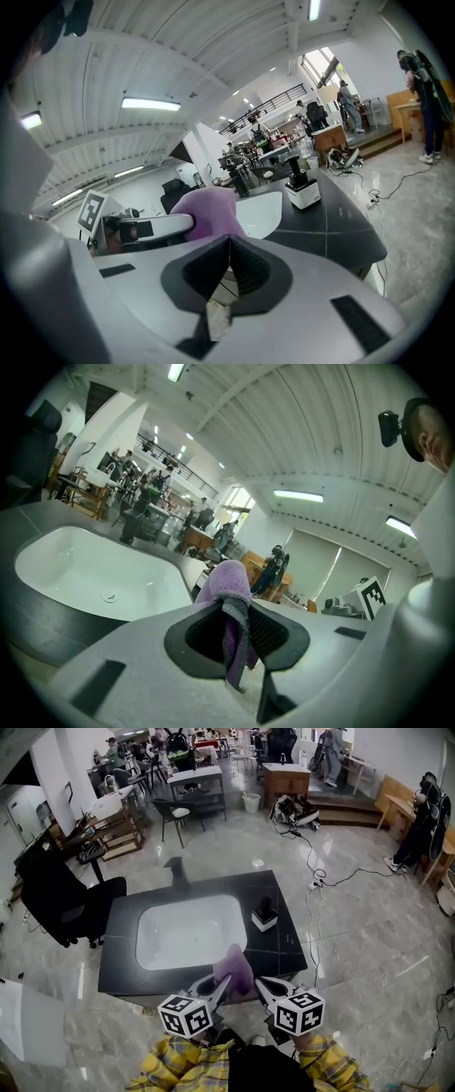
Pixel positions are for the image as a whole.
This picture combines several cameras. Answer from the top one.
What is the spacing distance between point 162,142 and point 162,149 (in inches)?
23.05

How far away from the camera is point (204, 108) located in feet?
9.051

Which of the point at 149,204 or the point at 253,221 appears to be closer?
the point at 253,221

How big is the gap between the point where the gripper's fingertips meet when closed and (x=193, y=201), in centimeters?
7.4

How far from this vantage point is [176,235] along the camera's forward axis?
0.123 m

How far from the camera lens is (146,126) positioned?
2.210 metres

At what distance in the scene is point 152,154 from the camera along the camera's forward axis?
378.3cm

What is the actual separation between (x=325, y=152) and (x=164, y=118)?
3.950 m

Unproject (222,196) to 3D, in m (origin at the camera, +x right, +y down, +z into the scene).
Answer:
(-0.011, 0.021, 0.171)

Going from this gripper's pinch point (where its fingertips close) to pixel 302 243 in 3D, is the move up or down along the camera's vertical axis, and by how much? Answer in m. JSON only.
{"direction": "down", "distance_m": 0.064}

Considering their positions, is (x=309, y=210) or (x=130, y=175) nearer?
(x=309, y=210)

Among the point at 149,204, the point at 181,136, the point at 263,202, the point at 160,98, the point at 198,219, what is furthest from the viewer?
the point at 149,204

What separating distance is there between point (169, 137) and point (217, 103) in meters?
2.209

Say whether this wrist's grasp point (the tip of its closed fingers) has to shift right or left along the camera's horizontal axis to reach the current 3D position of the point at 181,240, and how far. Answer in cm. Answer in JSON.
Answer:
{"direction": "left", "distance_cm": 5.8}

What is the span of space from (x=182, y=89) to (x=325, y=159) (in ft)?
11.314

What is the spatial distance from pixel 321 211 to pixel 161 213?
19.059 ft

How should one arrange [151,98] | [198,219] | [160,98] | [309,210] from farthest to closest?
[160,98] → [151,98] → [309,210] → [198,219]

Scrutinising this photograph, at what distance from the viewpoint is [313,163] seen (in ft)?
6.599

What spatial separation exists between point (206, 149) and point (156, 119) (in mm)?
1665

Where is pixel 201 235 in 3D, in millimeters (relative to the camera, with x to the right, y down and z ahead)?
(-39, 73, 136)

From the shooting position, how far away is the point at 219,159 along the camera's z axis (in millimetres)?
3541

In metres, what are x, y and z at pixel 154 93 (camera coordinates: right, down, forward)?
(-1.481, -1.756, 1.495)

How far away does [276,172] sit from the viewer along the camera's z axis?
6.641ft

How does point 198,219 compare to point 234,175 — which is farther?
point 234,175

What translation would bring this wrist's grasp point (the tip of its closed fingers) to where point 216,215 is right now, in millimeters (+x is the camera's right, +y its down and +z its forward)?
(-12, -5, 45)

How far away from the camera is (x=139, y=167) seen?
3.411 meters

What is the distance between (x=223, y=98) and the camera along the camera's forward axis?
248.7 centimetres
